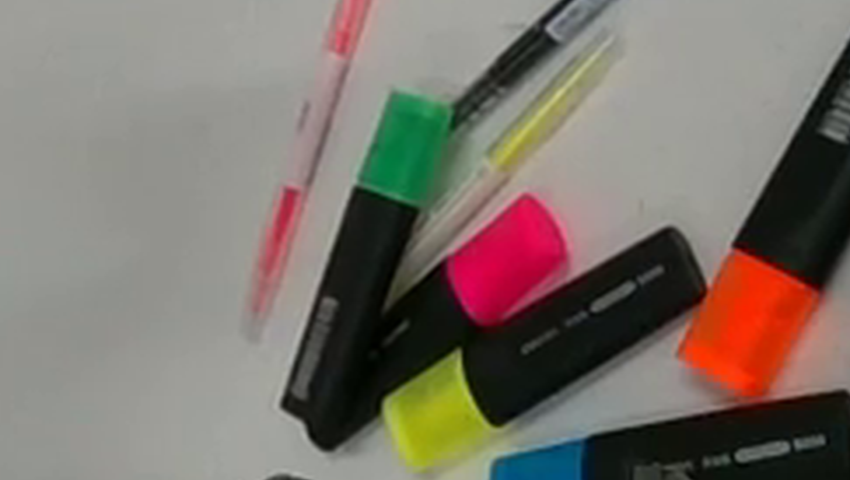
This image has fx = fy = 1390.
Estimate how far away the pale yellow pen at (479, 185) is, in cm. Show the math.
Actual size: about 10.4 cm
Edge pixels: (396, 281), (617, 28)
Apparent size = sqrt((617 - 396)^2 + (281 - 28)^2) = 336 px
Depth = focal length * actual size / apparent size = 1390 * 10.4 / 336 = 43.0 cm
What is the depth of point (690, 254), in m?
0.370
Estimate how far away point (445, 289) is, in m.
0.408
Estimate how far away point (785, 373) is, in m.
0.352
